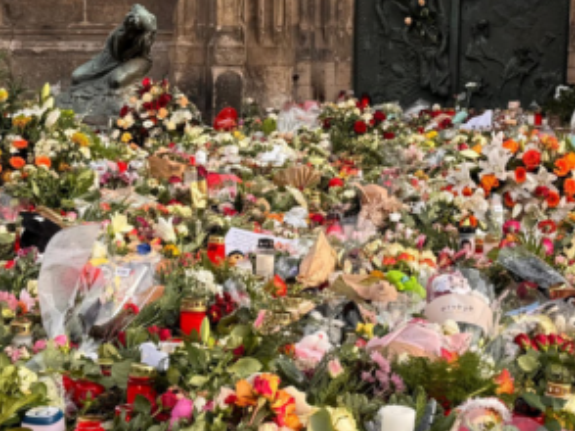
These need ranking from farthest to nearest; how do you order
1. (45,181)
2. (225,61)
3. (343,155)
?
1. (225,61)
2. (343,155)
3. (45,181)

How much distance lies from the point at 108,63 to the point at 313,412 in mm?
6653

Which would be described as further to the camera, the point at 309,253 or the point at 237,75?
the point at 237,75

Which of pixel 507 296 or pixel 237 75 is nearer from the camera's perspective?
pixel 507 296

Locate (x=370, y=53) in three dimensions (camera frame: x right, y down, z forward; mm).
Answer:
(759, -1471, 11608)

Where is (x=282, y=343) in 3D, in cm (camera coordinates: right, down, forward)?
(-1, 40, 402)

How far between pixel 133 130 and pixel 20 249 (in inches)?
135

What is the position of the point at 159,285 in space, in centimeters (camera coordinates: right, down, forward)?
(-46, 25, 463)

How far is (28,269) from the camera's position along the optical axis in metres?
4.95

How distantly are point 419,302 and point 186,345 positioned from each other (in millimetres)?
1198

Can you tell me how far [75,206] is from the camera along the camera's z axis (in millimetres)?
5942

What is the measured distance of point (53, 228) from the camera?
571 cm

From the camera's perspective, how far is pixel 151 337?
4157mm

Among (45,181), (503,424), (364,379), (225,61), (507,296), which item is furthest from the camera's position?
(225,61)

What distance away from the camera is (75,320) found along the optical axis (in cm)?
440

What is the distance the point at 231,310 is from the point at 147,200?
1.82 meters

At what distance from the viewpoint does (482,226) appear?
627 cm

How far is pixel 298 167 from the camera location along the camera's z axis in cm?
718

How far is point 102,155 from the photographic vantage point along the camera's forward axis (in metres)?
7.13

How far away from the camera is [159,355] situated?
151 inches

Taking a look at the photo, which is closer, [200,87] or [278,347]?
[278,347]

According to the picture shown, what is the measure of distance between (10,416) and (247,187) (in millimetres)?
3272

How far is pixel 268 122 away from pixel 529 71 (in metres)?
2.76
